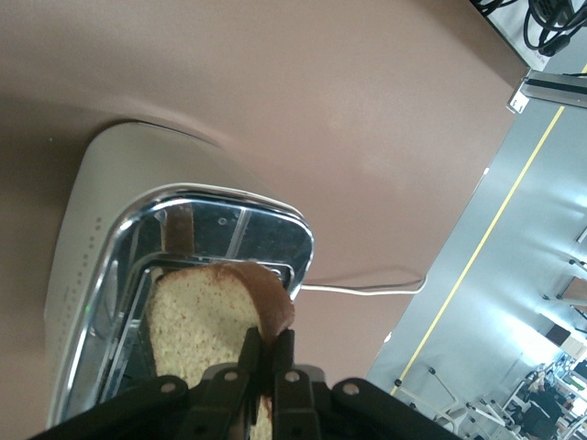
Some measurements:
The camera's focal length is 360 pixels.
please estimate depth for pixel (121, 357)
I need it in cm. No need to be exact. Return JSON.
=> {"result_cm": 23}
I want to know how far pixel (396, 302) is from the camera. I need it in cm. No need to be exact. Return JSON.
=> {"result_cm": 76}
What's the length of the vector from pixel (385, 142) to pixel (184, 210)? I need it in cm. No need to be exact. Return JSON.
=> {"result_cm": 40}
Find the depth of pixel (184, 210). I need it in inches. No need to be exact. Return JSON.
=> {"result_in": 8}
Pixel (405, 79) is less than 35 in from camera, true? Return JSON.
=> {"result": true}
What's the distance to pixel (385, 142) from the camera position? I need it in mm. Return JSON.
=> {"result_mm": 531}
